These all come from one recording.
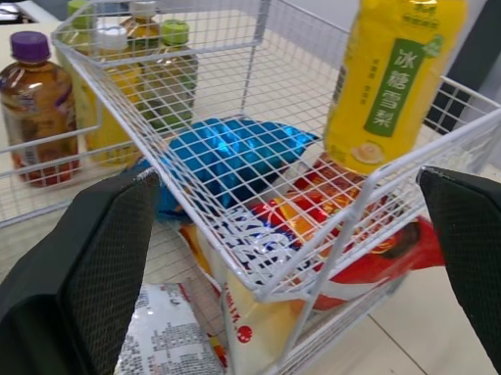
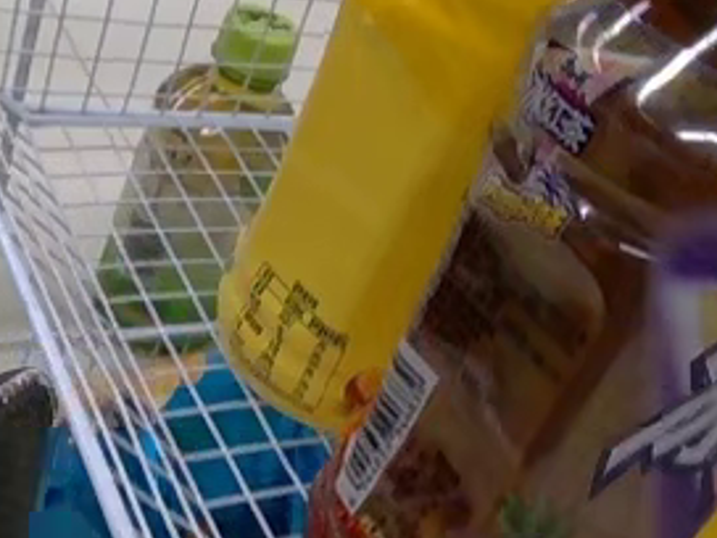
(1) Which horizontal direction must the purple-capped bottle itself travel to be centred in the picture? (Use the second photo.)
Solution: Left
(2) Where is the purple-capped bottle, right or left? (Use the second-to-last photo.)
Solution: Left
